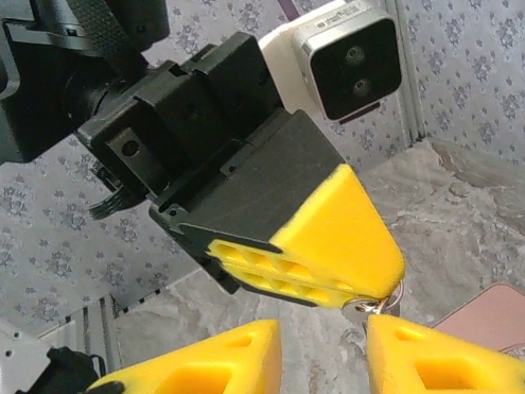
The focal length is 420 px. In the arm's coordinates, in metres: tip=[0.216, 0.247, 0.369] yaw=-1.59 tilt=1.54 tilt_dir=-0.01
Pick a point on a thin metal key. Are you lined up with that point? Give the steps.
Thin metal key: at (372, 306)
Going straight down, the gripper lands: below the image
Gap right in the image ≈ 0.009 m
Gap up in the image ≈ 0.030 m
Image right, in the arm's axes = (cos(yaw), sin(yaw)) = (cos(-1.59), sin(-1.59)) = (-0.019, -1.000)
Image up, in the arm's axes = (-sin(yaw), cos(yaw)) = (1.000, -0.019)
Move = gap right * image right + gap up * image up = 0.009 * (-0.019, -1.000) + 0.030 * (1.000, -0.019) = (0.030, -0.010) m
Target = tip + move = (0.216, 0.247) + (0.030, -0.010) = (0.246, 0.237) m
Length of the move = sqrt(0.030^2 + (-0.010)^2) = 0.032 m
Lined up (within 0.02 m)? 0.032 >= 0.02, so no
